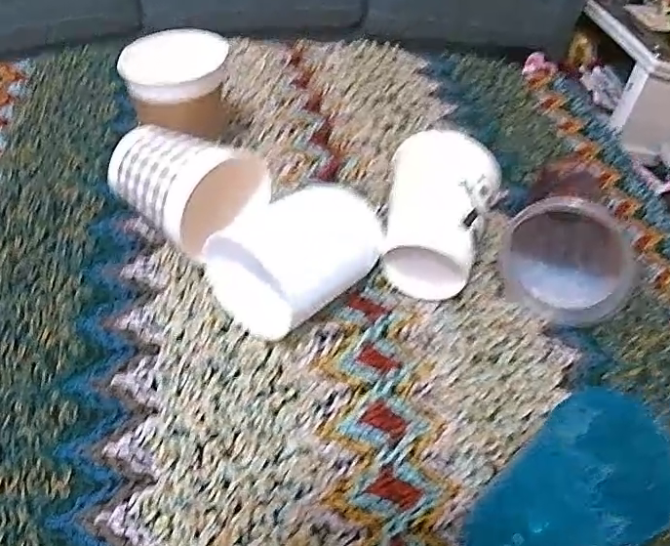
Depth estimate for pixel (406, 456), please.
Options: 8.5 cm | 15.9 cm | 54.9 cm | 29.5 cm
29.5 cm

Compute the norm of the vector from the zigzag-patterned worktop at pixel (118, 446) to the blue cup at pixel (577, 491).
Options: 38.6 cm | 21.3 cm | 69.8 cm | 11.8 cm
21.3 cm

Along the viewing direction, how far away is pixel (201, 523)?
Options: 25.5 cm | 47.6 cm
25.5 cm

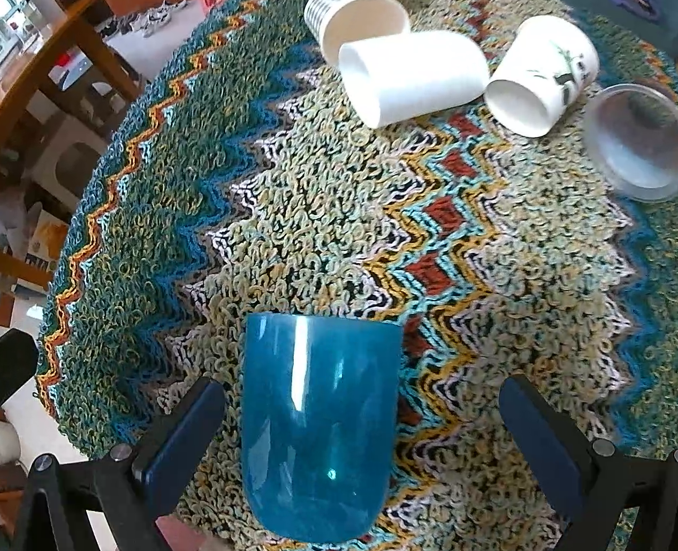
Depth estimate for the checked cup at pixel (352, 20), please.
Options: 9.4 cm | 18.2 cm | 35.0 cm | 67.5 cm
18.2 cm

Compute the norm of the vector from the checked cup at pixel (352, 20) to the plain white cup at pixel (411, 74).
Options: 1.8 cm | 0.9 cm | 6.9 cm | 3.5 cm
6.9 cm

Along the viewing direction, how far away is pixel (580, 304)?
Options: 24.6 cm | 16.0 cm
16.0 cm

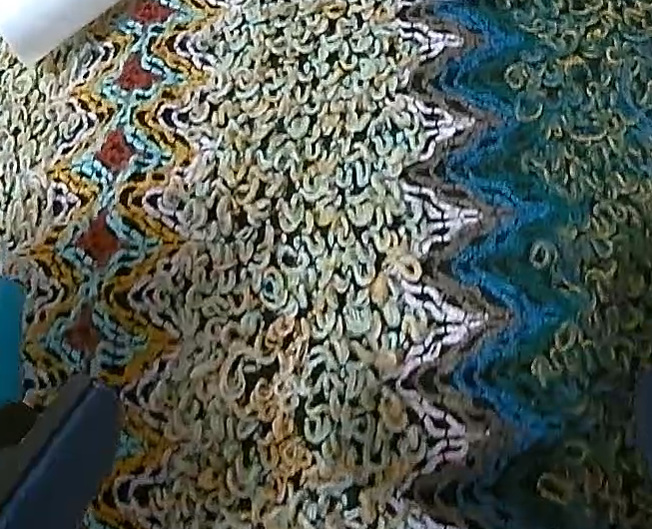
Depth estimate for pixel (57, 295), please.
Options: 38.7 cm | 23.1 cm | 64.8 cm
23.1 cm

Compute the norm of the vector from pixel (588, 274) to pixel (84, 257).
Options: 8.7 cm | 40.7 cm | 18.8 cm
18.8 cm

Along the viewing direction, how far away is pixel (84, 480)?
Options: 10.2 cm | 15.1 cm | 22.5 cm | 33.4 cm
10.2 cm

